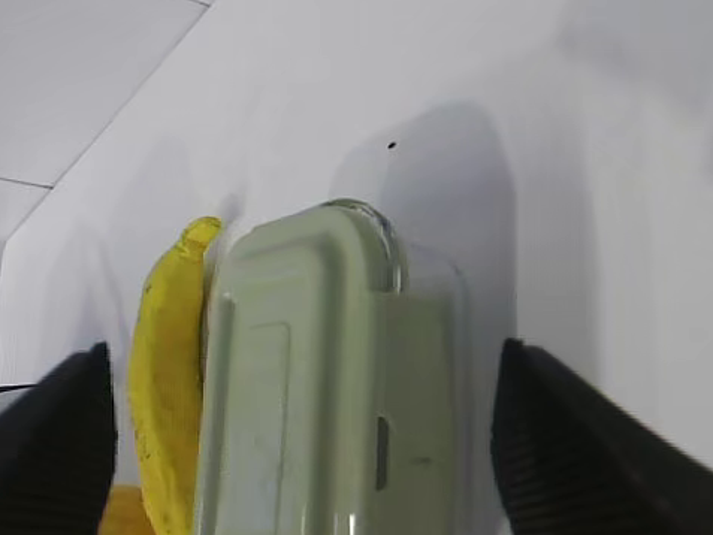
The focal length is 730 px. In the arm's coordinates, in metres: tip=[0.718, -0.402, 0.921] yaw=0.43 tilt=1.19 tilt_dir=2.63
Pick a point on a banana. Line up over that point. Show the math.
Banana: pixel (168, 383)
Going straight down, the gripper lands at: (667, 443)
Error right in the image ≈ -0.256 m
Error up in the image ≈ 0.063 m
Image right, in the arm's axes = (cos(yaw), sin(yaw)) = (cos(0.43), sin(0.43)) = (0.909, 0.417)
Image up, in the arm's axes = (-sin(yaw), cos(yaw)) = (-0.417, 0.909)
Move = error right × image right + error up × image up = -0.256 × (0.909, 0.417) + 0.063 × (-0.417, 0.909) = (-0.259, -0.049) m
New position = tip + move = (0.718, -0.402) + (-0.259, -0.049) = (0.459, -0.451) m
Length of the move = √((-0.259)² + (-0.049)²) = 0.264 m
Lined up to begin with (within 0.02 m)? 0.264 ≥ 0.02, so no
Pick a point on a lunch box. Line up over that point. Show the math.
Lunch box: pixel (320, 443)
Going straight down, the gripper lands at: (667, 443)
Error right in the image ≈ -0.067 m
Error up in the image ≈ 0.004 m
Image right, in the arm's axes = (cos(yaw), sin(yaw)) = (cos(0.43), sin(0.43)) = (0.909, 0.417)
Image up, in the arm's axes = (-sin(yaw), cos(yaw)) = (-0.417, 0.909)
Move = error right × image right + error up × image up = -0.067 × (0.909, 0.417) + 0.004 × (-0.417, 0.909) = (-0.063, -0.024) m
New position = tip + move = (0.718, -0.402) + (-0.063, -0.024) = (0.655, -0.426) m
Length of the move = √((-0.063)² + (-0.024)²) = 0.067 m
Lined up to begin with (within 0.02 m)? 0.067 ≥ 0.02, so no
